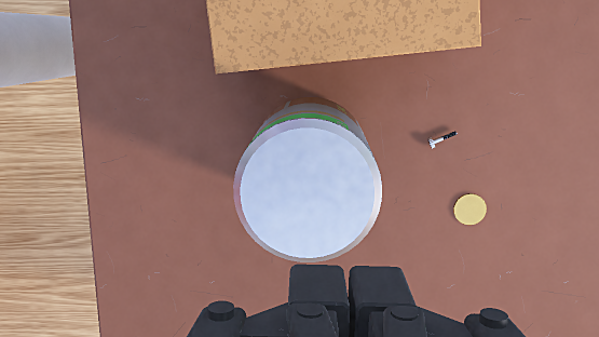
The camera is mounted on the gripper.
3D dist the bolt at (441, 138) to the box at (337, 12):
127 millimeters.
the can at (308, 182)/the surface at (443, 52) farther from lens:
The surface at (443, 52).
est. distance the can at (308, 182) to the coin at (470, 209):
158 millimeters.
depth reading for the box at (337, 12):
306 millimeters.
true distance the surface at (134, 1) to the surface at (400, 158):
202 millimeters.
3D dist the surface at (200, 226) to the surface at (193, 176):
36 millimeters.
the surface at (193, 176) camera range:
405 millimeters.
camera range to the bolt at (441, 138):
389 millimeters.
